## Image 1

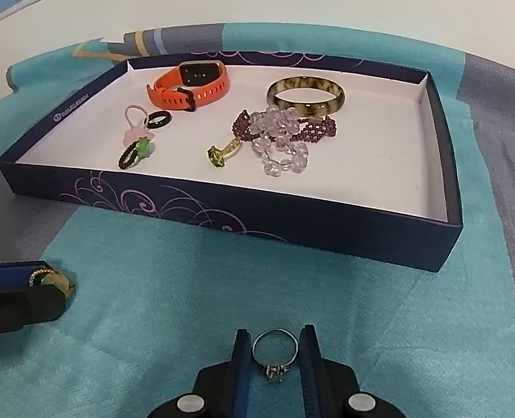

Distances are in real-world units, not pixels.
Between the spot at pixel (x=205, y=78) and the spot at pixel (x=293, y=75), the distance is 8.0 centimetres.
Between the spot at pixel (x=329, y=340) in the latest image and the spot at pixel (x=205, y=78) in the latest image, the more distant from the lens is the spot at pixel (x=205, y=78) in the latest image.
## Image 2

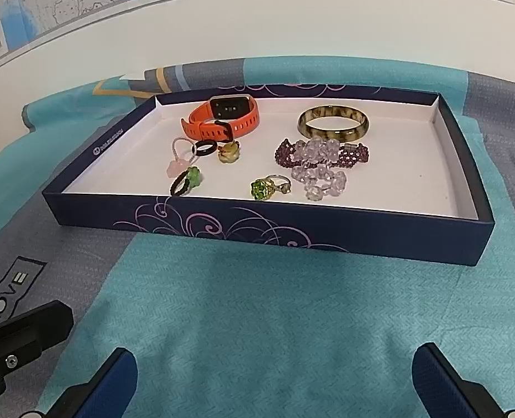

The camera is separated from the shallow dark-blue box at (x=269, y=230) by 18.2 centimetres.
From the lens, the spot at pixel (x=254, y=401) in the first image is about 10.7 centimetres away.
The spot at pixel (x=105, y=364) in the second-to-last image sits 12.1 centimetres from the camera.
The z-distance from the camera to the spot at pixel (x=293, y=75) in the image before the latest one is 28.3 centimetres.
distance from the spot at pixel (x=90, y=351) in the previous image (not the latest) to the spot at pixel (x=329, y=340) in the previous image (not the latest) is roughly 10.2 centimetres
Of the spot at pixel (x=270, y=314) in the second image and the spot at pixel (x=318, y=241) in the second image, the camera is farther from the spot at pixel (x=318, y=241) in the second image.
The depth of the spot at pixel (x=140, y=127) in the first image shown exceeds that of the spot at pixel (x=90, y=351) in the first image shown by 13.1 centimetres.
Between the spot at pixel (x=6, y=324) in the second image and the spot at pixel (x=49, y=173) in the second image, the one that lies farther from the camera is the spot at pixel (x=49, y=173) in the second image.
